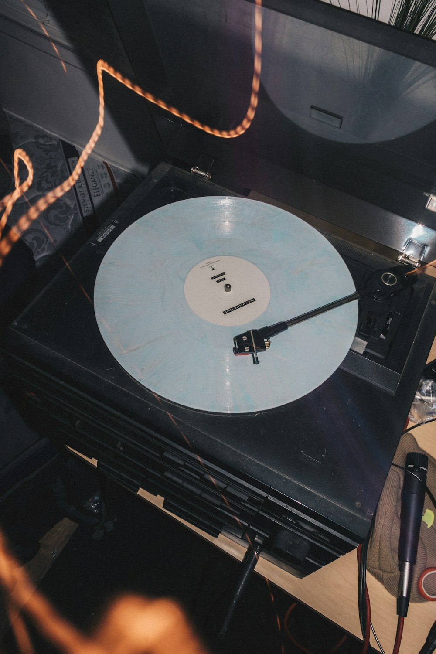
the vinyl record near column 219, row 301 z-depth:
65.9 centimeters
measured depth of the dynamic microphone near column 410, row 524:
64.7 centimeters
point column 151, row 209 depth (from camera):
70.4 centimeters
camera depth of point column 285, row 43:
56.4 centimeters
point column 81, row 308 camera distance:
63.0 centimeters
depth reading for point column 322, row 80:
57.8 centimeters
